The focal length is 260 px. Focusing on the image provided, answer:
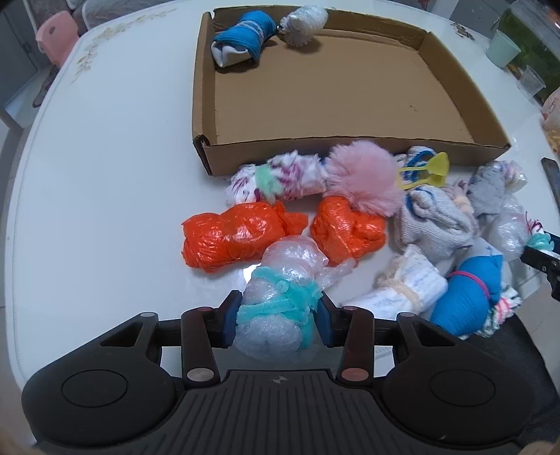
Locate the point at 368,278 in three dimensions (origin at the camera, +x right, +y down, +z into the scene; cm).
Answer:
(6.7, 3.1, 18.8)

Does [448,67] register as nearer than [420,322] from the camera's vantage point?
No

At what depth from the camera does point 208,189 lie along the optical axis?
20.2 cm

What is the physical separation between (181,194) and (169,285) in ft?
0.24

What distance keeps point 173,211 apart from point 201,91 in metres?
0.10

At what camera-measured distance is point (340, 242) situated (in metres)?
0.16

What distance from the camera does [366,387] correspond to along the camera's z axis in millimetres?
63

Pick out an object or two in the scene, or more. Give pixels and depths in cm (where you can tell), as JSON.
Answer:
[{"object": "teal tie", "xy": [276, 300]}, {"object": "shallow cardboard box", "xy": [209, 87]}, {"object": "blue sock roll", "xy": [242, 38], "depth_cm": 20.9}, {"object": "pink fluffy ball", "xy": [360, 178], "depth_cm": 16.4}]

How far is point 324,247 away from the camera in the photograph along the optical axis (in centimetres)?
17.4

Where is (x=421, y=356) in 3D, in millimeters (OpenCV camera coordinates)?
(46, 39, 70)

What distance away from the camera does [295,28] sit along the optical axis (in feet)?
0.75

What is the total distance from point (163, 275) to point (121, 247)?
1.79 inches

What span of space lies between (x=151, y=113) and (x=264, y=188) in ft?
0.53

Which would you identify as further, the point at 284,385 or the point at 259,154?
the point at 259,154

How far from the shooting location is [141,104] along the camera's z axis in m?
0.23

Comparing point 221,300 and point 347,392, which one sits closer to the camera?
point 347,392

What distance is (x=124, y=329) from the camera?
88 mm

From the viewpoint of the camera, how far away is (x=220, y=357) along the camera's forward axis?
0.16 m
